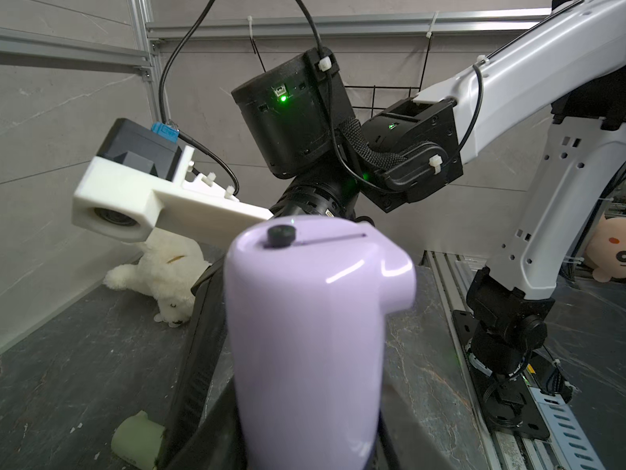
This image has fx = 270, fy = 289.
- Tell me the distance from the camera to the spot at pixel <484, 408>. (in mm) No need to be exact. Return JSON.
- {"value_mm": 370}
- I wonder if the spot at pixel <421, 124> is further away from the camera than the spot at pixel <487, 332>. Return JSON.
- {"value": false}
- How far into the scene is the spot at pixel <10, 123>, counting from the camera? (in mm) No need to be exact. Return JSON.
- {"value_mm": 420}
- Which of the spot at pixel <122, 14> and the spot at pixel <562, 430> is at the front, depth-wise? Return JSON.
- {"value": "spot at pixel <562, 430>"}
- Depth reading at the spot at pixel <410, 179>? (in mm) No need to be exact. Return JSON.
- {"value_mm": 199}
